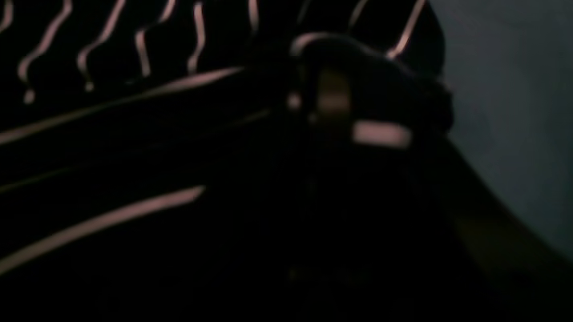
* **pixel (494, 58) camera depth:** 7.6 inches
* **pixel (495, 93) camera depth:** 7.4 inches
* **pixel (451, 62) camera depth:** 7.6 inches
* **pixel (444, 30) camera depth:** 7.8 inches
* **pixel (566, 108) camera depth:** 7.2 inches
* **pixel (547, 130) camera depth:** 7.1 inches
